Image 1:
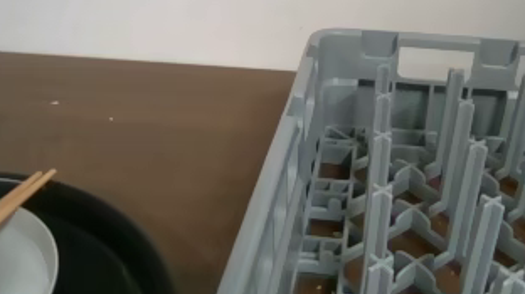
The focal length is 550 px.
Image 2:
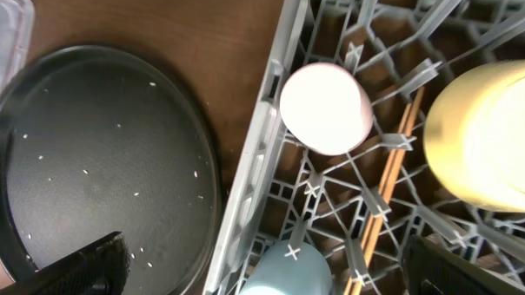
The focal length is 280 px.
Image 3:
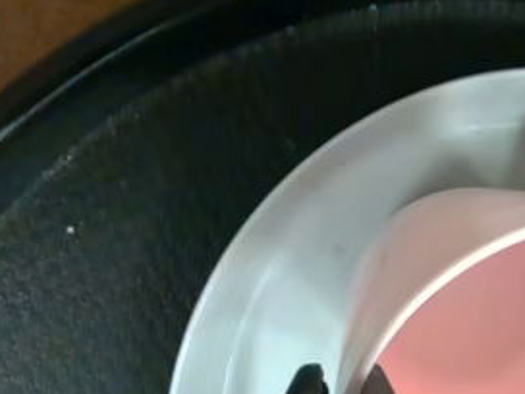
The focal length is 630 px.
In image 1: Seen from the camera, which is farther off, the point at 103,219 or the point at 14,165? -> point at 14,165
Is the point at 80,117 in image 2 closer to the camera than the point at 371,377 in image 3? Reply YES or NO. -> NO
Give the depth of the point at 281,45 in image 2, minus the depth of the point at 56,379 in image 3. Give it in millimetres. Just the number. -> 36
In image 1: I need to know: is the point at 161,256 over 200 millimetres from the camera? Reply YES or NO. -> YES
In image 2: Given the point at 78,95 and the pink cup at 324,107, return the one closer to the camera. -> pink cup at 324,107
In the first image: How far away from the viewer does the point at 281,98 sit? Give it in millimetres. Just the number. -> 573
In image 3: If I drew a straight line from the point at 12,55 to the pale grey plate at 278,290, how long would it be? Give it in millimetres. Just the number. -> 94
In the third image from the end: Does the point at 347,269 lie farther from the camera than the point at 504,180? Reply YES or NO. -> NO
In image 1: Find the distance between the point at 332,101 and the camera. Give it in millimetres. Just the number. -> 468
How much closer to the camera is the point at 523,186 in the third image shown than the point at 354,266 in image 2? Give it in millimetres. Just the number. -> 51
